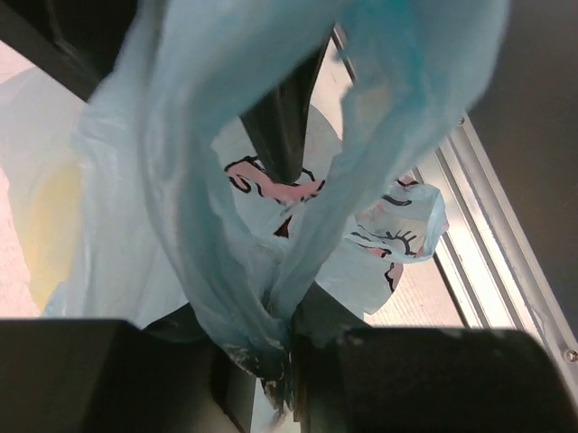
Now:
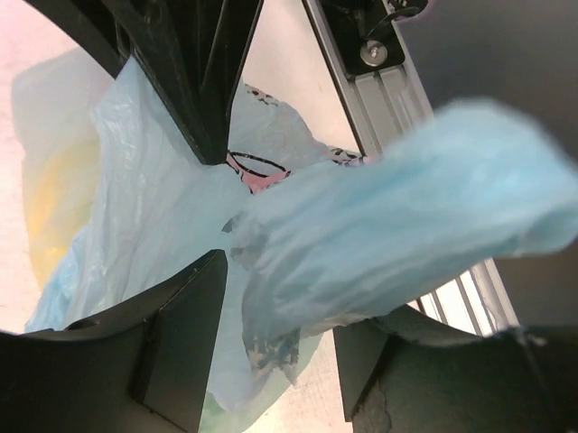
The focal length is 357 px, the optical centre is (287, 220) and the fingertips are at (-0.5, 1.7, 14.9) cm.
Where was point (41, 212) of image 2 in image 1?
[38, 244]
